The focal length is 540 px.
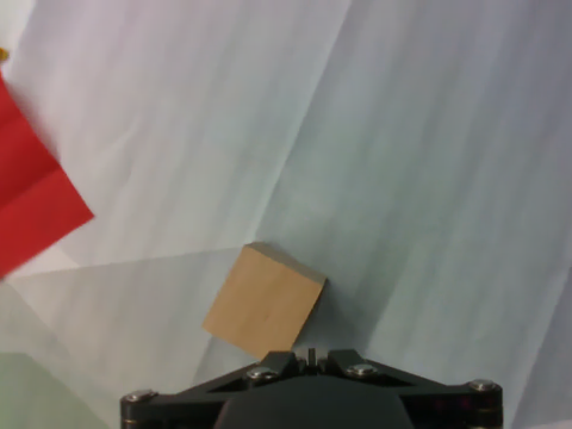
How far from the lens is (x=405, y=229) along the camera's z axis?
0.393 m

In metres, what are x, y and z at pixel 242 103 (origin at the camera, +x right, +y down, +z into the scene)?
(-0.032, -0.083, 0.404)

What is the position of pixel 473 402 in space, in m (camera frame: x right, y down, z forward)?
(0.041, 0.041, 0.116)

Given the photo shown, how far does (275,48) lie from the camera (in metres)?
0.402

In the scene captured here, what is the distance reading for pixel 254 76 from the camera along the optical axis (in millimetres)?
404

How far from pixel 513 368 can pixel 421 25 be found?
0.261 metres

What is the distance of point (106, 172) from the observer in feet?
1.356

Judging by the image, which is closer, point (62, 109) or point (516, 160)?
point (516, 160)

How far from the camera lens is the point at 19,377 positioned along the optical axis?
41.7 cm

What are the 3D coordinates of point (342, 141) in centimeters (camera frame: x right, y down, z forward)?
(4.2, -5.5, 39.8)

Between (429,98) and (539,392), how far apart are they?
0.753 ft

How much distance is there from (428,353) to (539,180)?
0.150 meters

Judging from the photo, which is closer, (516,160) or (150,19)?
(516,160)

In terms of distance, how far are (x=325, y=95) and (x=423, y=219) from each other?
11.7cm

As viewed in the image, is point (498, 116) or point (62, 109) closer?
point (498, 116)

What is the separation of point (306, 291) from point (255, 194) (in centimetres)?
9.5

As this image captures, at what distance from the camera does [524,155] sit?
0.385 m

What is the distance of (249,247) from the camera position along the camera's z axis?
0.347 metres

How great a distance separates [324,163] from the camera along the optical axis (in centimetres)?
39.9

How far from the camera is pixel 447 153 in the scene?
0.391m

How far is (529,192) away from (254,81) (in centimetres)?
21.9
